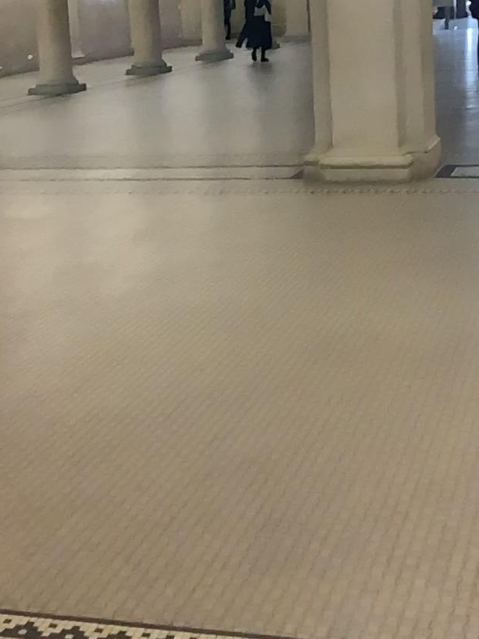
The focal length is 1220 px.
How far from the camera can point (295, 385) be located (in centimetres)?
476

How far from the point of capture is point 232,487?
12.8ft

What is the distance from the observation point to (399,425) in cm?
431

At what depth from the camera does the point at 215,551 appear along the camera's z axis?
3.50 meters

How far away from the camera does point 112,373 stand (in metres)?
4.97

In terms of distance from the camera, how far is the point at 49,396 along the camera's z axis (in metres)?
4.77

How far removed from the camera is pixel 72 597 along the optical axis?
330 centimetres
